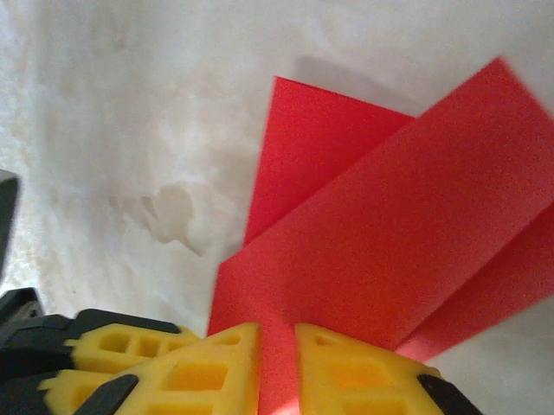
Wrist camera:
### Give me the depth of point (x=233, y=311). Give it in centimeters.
10.9 centimeters

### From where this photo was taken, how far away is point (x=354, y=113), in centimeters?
8.1 centimeters

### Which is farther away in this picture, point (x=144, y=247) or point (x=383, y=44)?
Point (x=144, y=247)

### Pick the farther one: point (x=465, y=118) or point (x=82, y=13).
Point (x=82, y=13)

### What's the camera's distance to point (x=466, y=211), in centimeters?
6.5 centimeters

